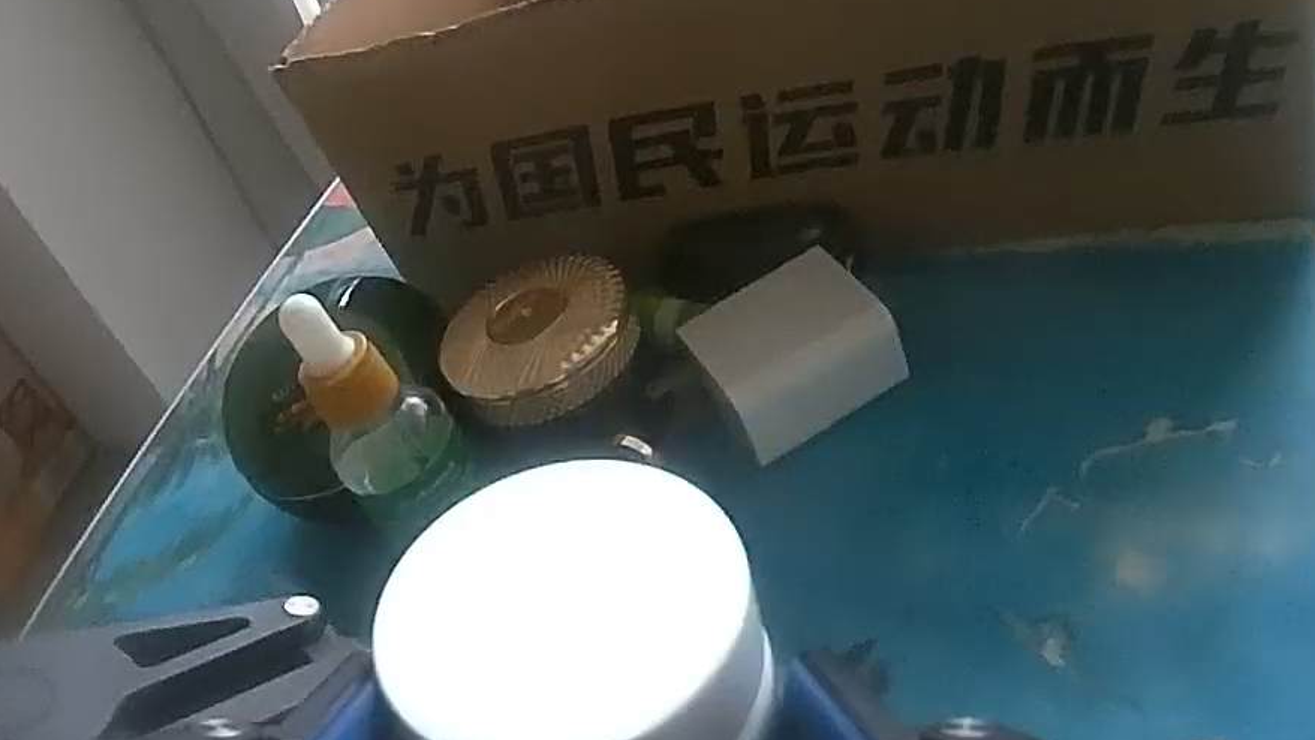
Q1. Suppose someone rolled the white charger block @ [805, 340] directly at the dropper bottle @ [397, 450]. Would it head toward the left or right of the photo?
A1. Left.

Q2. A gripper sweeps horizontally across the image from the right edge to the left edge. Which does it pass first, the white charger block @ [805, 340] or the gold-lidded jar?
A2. The white charger block.

